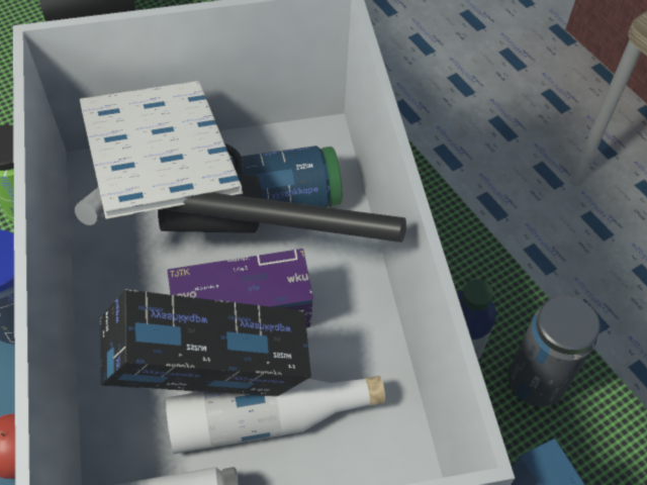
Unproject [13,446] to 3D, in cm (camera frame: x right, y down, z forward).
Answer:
(-31.6, 20.8, 88.9)

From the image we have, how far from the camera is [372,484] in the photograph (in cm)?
93.3

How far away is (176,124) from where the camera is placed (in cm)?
100.2

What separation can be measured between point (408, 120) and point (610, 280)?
585mm

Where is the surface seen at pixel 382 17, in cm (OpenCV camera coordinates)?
(15.2, -57.7, 225.4)

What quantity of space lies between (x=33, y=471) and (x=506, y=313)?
0.572m

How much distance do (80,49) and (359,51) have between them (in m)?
0.327

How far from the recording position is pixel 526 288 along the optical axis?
1.071 meters

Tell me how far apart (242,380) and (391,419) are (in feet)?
0.669

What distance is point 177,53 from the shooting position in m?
1.056

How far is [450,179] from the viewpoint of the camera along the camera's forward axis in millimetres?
1980

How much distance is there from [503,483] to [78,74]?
2.238 ft

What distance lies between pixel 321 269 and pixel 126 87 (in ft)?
1.088

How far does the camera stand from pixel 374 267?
1079 millimetres

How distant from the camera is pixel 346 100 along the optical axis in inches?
46.41

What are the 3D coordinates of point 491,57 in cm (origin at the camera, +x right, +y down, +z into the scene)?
(41.8, -46.0, 218.6)

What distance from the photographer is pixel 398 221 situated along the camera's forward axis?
846 millimetres

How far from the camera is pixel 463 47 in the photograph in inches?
86.66
